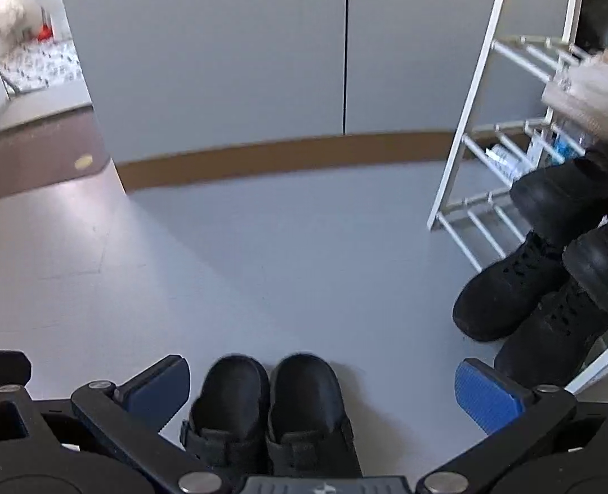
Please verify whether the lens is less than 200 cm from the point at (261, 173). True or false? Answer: True.
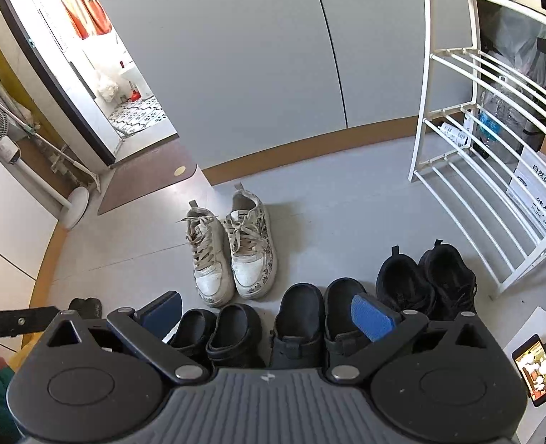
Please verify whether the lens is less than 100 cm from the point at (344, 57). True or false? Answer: True.
